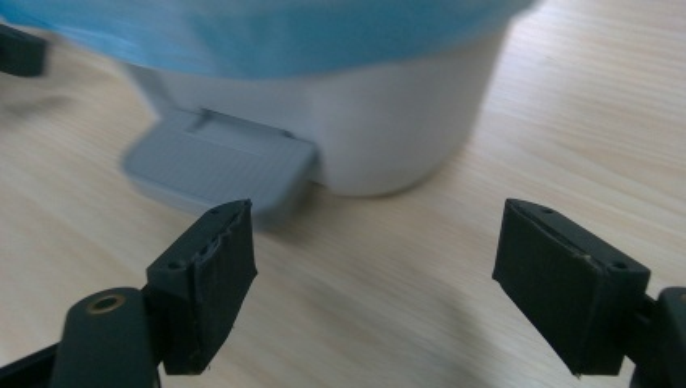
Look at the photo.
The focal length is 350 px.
Out of the surface at (x=240, y=354) and the surface at (x=110, y=241), the one further from the camera is the surface at (x=110, y=241).
Relative to the camera, the surface at (x=573, y=157) sits at a depth of 0.162 m.
Measured from the camera, the surface at (x=408, y=283) is 0.131 m away.
